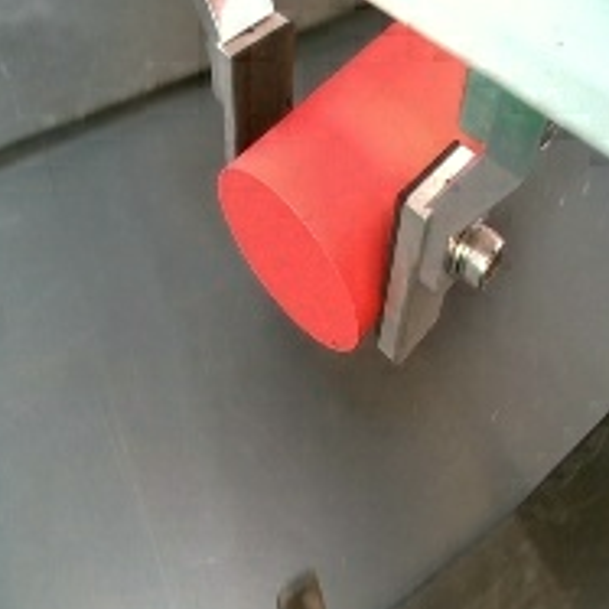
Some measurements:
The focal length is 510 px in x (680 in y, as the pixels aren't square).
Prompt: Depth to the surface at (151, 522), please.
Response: Approx. 16 cm

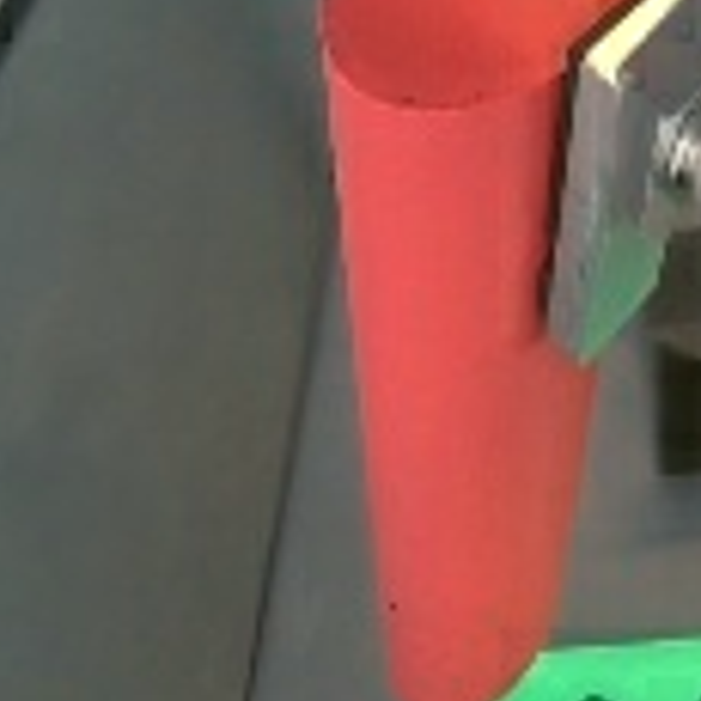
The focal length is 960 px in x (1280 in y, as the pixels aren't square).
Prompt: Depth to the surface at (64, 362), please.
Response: Approx. 49 cm

